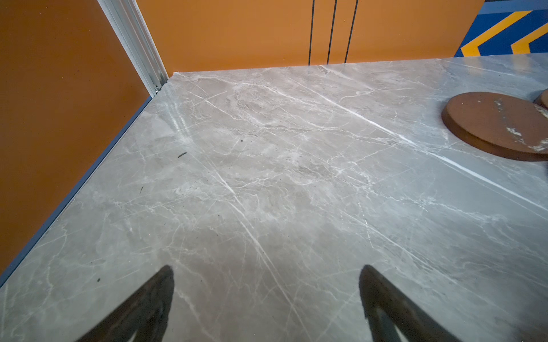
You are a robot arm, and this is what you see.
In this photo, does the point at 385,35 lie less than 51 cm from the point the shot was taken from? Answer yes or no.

Yes

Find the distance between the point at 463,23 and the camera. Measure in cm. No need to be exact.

Approx. 34 cm

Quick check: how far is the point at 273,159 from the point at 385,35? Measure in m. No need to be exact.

Approx. 0.33 m

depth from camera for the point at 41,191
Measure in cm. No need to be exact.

Approx. 21 cm

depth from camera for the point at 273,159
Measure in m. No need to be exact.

Approx. 0.23 m

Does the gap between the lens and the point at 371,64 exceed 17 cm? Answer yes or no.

Yes

